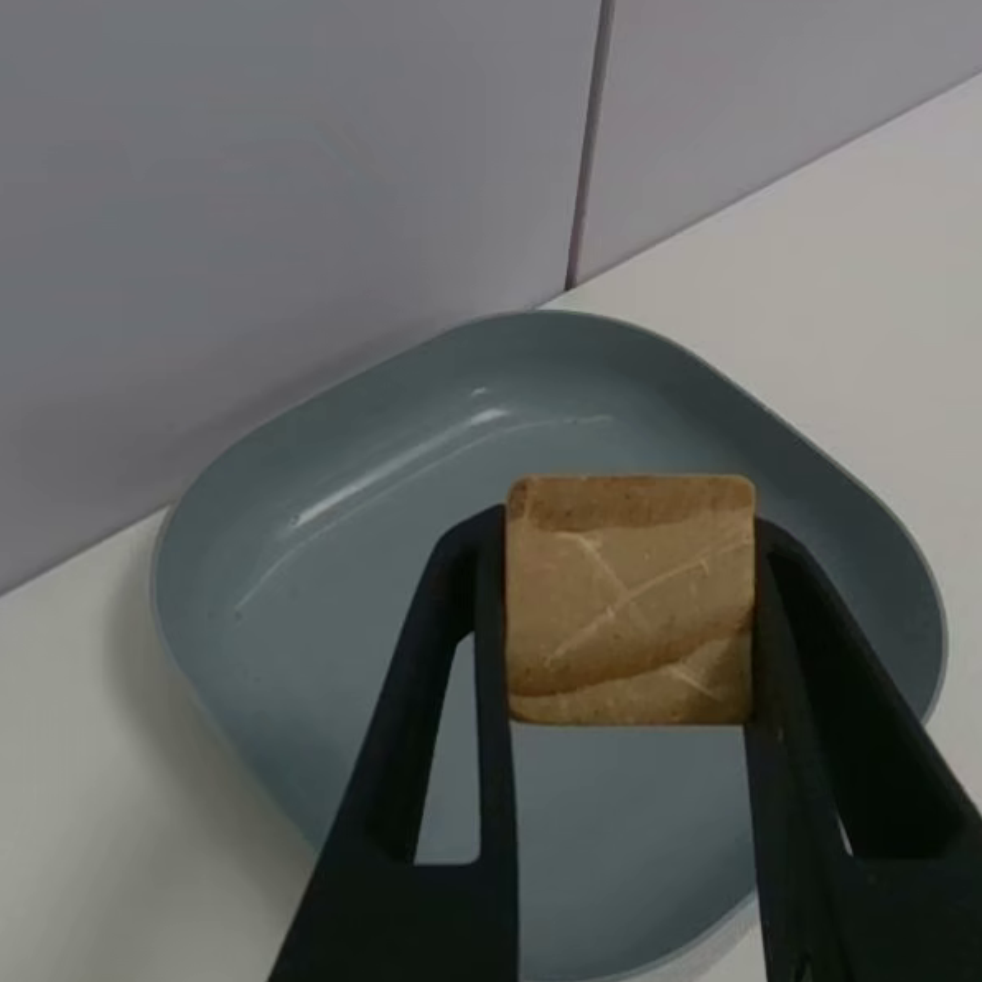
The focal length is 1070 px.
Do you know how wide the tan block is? 0.026 m
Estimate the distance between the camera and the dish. 0.220 m
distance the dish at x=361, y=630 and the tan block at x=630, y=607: 0.119 m
